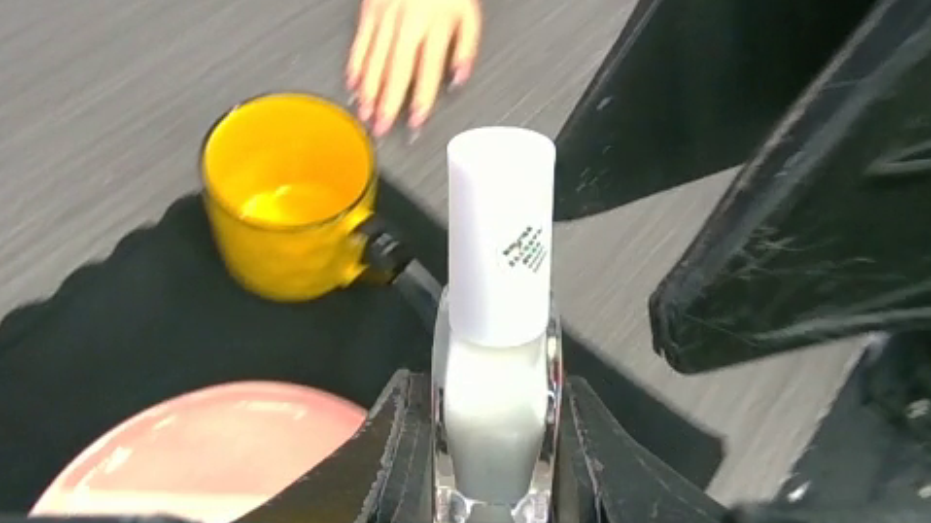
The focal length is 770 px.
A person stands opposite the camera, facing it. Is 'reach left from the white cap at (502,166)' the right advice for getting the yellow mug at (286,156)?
no
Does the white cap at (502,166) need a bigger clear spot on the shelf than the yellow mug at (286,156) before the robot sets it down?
no
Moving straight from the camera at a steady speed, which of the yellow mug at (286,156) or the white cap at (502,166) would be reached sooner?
the white cap
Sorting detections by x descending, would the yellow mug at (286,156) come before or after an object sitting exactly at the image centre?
after
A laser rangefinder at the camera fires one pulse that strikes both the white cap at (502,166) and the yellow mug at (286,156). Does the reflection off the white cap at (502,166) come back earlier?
yes
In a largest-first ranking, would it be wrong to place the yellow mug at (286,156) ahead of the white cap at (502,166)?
no
